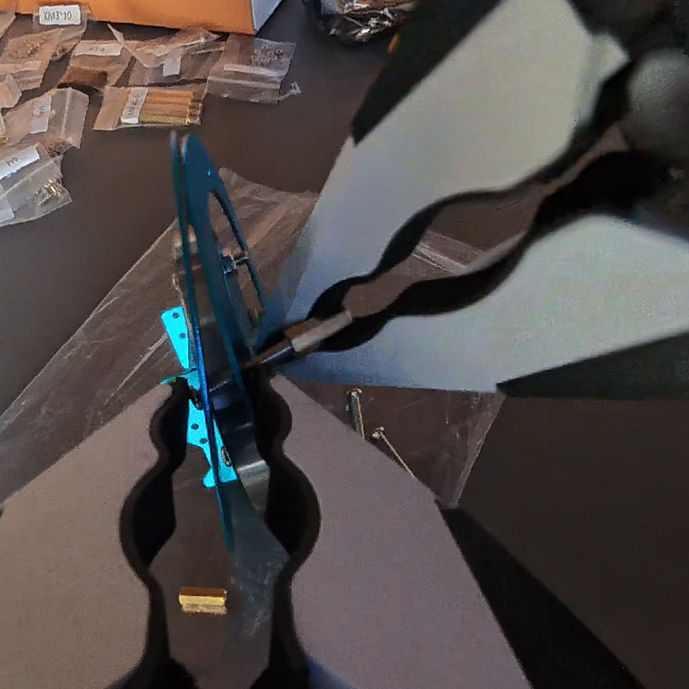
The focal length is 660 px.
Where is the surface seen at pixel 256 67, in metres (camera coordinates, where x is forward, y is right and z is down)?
(0.395, -0.054, -0.152)

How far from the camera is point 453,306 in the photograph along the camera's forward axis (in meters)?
0.142

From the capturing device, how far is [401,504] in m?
0.097

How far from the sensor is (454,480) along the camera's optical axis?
23.6 centimetres

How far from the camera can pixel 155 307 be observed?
0.938 ft

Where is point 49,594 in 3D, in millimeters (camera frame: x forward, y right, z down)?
(72, -36, 31)

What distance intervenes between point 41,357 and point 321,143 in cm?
18.0

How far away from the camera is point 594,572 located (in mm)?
216

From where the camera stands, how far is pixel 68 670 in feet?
0.205

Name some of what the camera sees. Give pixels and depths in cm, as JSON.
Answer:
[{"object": "blue metal disc assembly", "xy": [204, 305], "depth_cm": 14.2}]

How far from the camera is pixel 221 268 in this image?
15.7 centimetres

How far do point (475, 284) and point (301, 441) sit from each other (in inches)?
2.17

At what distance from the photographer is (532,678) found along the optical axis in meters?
0.071
